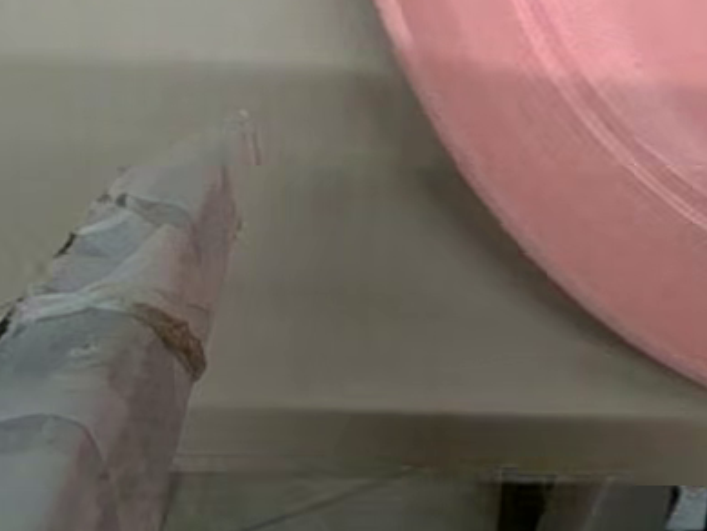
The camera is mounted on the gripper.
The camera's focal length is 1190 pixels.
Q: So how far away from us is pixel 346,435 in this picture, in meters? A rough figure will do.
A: 0.20
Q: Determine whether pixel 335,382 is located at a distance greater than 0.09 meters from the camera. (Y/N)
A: Y
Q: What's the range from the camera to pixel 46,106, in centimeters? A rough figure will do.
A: 18
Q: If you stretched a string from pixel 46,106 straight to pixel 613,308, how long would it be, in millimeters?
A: 89
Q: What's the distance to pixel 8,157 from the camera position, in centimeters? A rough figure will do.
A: 19
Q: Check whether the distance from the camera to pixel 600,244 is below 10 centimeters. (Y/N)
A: N
